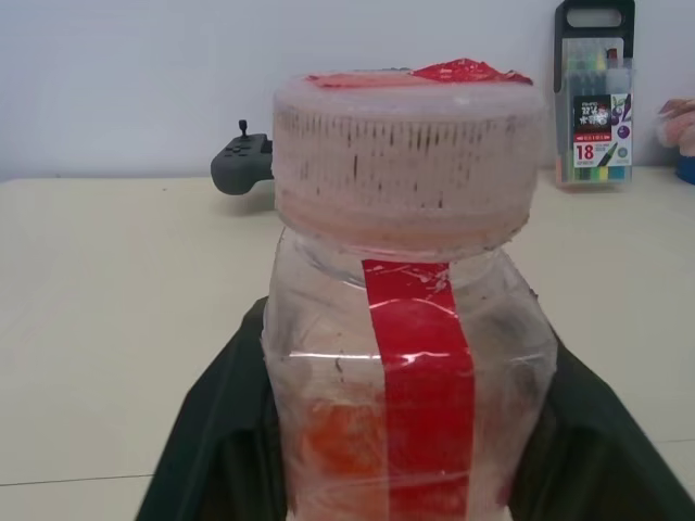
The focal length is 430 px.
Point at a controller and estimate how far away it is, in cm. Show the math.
Location: (242, 165)
Edge pixels: (224, 149), (267, 179)
Apparent size = sqrt((267 - 224)^2 + (179 - 149)^2) = 52 px
Real size: about 5.2 cm
Depth = focal length * real size / apparent size = 430 * 5.2 / 52 = 43.0 cm
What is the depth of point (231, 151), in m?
0.411
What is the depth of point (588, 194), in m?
0.475
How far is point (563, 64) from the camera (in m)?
0.466
